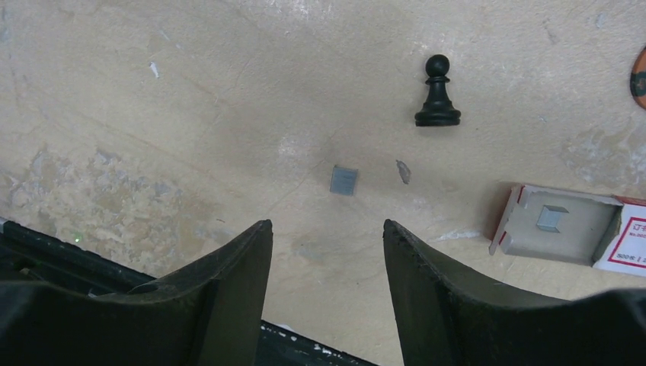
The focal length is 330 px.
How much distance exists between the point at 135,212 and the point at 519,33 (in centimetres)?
24.0

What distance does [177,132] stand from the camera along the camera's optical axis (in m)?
0.191

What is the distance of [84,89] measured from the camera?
0.620 ft

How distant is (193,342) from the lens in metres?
0.064

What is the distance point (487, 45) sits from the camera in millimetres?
152

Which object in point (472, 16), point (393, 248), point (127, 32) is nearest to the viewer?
point (393, 248)

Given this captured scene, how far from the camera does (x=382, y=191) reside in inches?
7.33

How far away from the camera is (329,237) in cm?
20.2

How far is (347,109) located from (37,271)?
24.5cm

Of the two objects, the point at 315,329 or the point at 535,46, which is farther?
the point at 315,329

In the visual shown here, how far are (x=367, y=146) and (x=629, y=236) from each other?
0.139 metres

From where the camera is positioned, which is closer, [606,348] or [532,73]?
[606,348]

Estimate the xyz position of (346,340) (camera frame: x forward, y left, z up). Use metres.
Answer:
(0.231, -0.012, -0.107)

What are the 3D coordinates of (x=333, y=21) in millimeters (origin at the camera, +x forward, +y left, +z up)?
(158, -2, 79)

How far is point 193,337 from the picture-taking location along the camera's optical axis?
0.210 feet

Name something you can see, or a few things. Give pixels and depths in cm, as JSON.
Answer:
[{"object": "black pawn", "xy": [437, 96], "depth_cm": 15.2}, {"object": "opened staple box", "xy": [564, 225], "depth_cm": 17.7}]

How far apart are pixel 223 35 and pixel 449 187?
14.3 cm

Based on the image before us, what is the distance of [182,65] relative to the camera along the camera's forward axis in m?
0.176
